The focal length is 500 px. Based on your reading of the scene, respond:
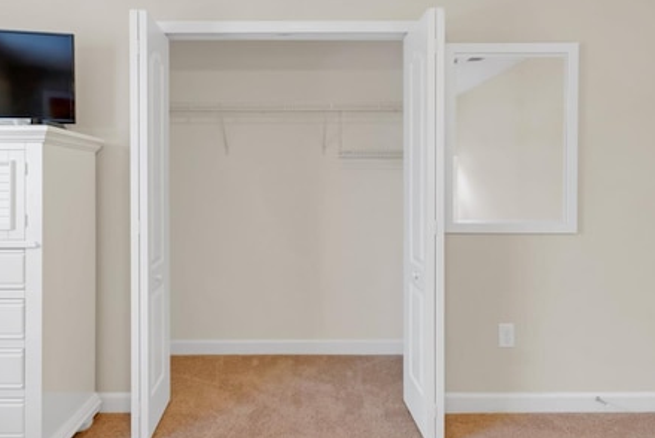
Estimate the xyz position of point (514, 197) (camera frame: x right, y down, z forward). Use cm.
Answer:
(99, -12, 271)

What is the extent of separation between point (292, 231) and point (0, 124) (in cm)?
209

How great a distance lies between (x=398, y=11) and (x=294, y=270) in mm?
1965

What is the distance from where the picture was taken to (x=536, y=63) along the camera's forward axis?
2.69 meters

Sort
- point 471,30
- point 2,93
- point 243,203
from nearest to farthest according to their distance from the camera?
point 2,93 < point 471,30 < point 243,203

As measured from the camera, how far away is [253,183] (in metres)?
3.69

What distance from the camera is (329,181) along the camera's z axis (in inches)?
147

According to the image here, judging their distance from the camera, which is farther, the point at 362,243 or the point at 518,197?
the point at 362,243

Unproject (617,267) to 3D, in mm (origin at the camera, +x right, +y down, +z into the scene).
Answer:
(1543, 255, 2776)

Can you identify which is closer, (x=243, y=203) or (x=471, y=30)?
(x=471, y=30)

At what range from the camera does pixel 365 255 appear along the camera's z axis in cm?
379

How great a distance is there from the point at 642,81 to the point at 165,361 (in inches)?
117

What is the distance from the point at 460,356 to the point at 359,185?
4.92ft

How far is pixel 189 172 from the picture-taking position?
365cm

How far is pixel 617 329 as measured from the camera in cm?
279

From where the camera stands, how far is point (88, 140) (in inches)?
91.7

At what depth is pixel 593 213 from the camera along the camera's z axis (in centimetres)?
275

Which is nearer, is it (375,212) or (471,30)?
(471,30)

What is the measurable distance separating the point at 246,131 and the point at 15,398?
227cm

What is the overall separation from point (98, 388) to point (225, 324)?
1.19 m

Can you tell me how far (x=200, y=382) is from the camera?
311 centimetres

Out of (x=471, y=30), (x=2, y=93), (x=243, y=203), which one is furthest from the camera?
(x=243, y=203)

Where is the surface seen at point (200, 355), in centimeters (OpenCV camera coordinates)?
(-95, 100, 364)
